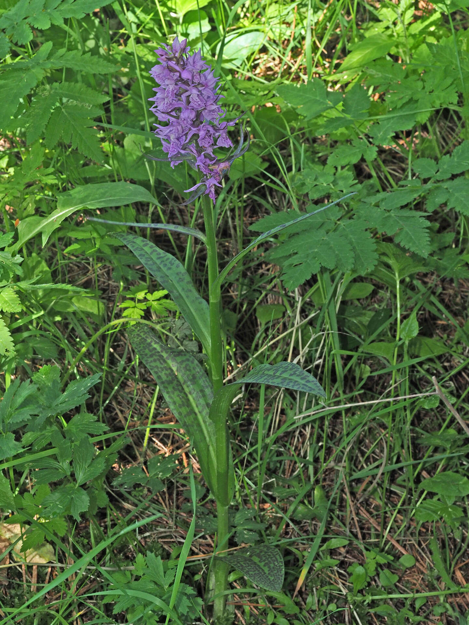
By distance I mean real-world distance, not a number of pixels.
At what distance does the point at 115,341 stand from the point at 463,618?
1876 mm

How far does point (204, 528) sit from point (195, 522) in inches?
7.1

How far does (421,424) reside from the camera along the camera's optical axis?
251cm

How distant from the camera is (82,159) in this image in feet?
9.18

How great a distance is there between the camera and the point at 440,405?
100 inches

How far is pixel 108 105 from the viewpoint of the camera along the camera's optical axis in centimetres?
311

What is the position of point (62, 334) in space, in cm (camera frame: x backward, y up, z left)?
(-261, -11, 83)

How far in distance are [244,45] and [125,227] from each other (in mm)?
1355

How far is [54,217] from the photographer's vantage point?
2.27 metres

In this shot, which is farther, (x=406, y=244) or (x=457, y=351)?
(x=457, y=351)

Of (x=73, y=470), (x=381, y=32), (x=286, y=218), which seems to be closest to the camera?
(x=73, y=470)

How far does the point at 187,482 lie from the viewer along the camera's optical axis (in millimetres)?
2314

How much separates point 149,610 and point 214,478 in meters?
0.49

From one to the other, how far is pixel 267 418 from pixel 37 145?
1.59m

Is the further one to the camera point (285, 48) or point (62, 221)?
point (285, 48)

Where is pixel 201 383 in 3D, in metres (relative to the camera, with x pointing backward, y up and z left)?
(-2.10, -0.28, 0.13)

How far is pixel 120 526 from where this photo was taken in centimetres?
214

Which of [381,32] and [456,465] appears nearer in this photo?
[456,465]

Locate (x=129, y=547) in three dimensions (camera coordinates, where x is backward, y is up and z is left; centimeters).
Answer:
(-217, -95, 43)

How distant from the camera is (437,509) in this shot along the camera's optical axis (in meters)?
2.17

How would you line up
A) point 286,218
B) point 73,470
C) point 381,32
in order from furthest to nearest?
1. point 381,32
2. point 286,218
3. point 73,470

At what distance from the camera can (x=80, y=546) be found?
6.94 ft

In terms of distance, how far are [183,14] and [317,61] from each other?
847 millimetres
